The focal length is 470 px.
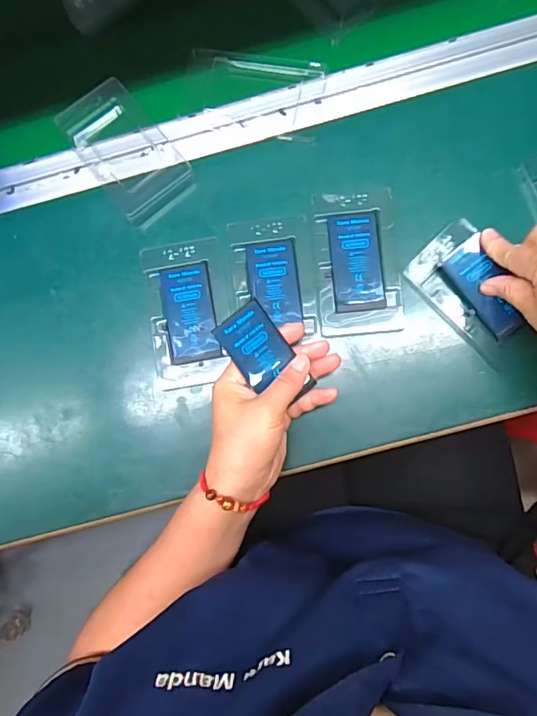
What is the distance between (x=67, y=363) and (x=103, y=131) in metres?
0.219

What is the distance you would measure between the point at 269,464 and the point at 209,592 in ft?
0.311

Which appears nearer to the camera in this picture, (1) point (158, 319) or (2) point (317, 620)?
(2) point (317, 620)

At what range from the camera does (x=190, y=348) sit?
421 mm

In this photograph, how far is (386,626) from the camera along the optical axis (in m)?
0.255

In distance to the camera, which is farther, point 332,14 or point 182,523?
point 332,14

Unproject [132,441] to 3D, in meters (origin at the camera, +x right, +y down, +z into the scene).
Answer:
(-0.120, 0.074, 0.420)

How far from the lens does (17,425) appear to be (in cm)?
42.9

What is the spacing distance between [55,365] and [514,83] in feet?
1.609

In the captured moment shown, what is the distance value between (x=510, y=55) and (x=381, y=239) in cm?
20.1

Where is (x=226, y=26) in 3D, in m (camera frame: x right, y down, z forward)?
(-0.039, -0.310, 0.443)

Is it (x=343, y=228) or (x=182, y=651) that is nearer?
(x=182, y=651)

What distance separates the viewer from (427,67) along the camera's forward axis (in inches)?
16.98

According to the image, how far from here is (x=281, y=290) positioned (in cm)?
41.8

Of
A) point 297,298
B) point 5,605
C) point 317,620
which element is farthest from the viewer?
point 5,605

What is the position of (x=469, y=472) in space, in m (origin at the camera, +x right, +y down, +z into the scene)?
(0.222, 0.126, 0.525)

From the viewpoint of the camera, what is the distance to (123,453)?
1.373ft

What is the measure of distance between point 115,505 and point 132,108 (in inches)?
14.35

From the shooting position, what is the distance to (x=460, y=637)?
0.245 meters

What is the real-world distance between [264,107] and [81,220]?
0.651ft

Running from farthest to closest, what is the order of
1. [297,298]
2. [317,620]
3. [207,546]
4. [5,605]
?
[5,605]
[297,298]
[207,546]
[317,620]

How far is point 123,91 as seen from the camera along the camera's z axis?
44.2cm

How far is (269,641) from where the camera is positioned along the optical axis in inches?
9.99
